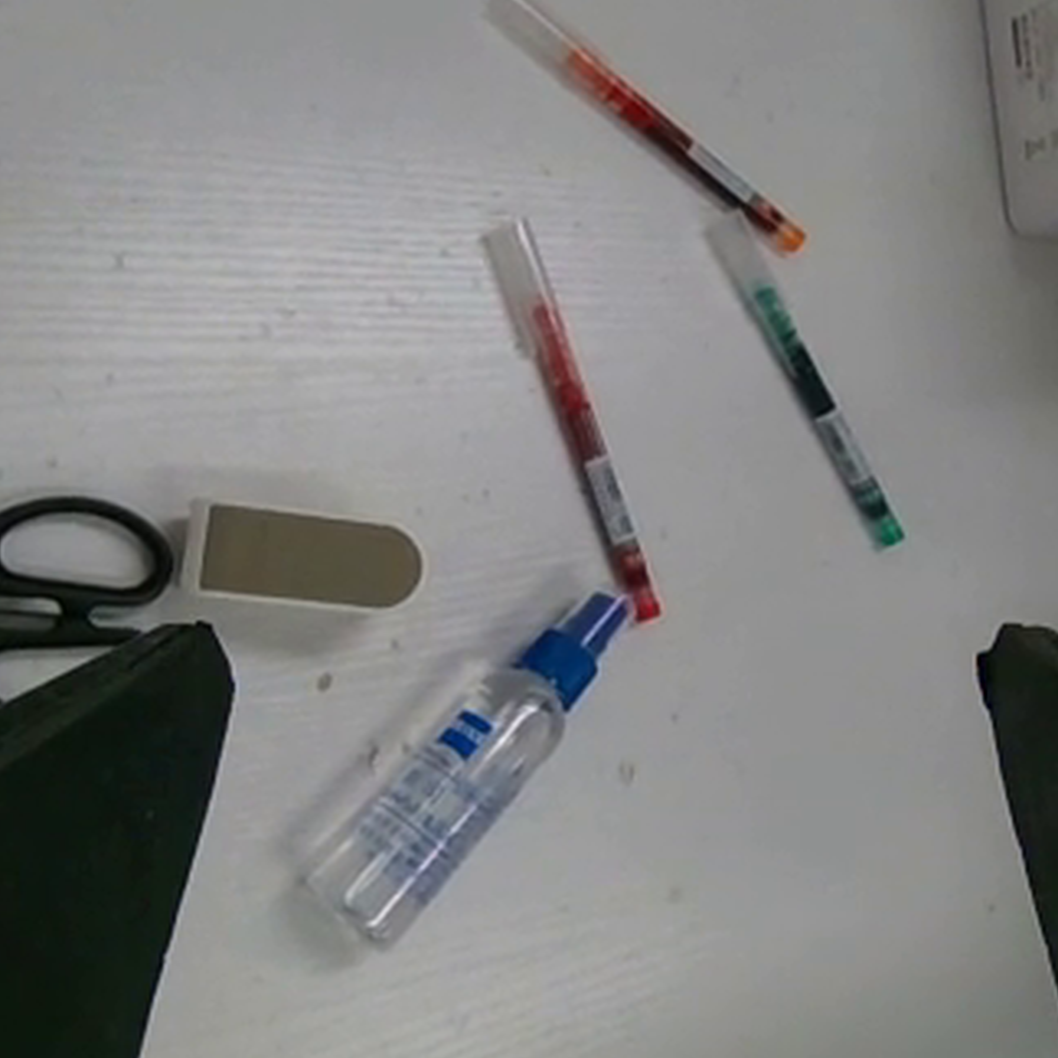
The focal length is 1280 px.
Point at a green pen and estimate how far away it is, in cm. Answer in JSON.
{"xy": [729, 233], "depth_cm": 47.4}
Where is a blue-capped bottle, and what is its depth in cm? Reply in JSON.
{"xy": [396, 853], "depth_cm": 36.1}
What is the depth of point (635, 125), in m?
0.455
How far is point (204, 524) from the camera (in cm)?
34.3
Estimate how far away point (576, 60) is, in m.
0.444
